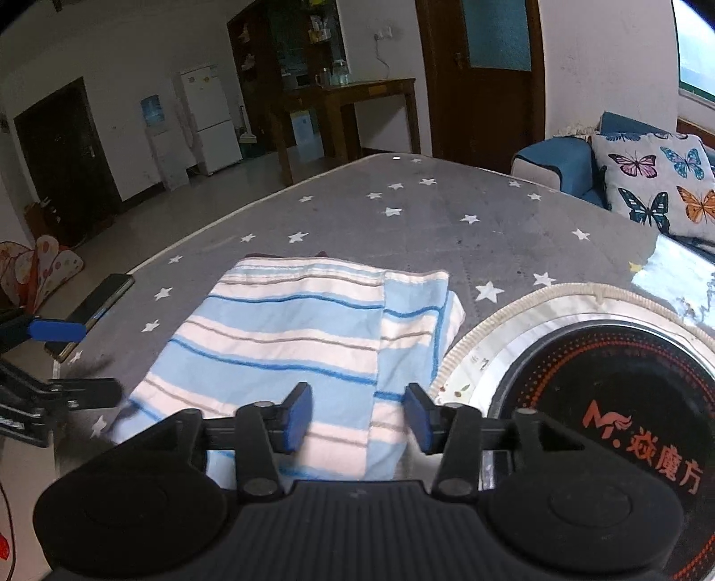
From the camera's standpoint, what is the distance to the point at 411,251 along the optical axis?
13.20 inches

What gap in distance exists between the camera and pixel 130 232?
9.141 ft

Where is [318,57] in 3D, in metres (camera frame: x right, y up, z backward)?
(-0.375, 2.461, -2.563)

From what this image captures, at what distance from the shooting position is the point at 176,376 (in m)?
0.219

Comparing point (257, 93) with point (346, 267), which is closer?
point (346, 267)

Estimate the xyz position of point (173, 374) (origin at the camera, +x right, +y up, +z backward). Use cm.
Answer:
(-13.8, -4.9, -22.0)

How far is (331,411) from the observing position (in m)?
0.171

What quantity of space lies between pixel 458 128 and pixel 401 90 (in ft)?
1.641

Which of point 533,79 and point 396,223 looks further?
point 533,79

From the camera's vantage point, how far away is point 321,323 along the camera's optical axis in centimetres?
22.3

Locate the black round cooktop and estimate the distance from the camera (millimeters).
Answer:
[617, 402], 169 millimeters

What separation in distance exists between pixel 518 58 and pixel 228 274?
7.639ft

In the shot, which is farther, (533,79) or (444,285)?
(533,79)

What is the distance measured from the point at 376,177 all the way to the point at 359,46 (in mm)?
2439

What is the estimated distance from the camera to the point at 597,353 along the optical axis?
0.665ft

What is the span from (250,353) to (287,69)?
4613mm

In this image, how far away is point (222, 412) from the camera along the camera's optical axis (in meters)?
0.189

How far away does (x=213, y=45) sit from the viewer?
10.259 ft
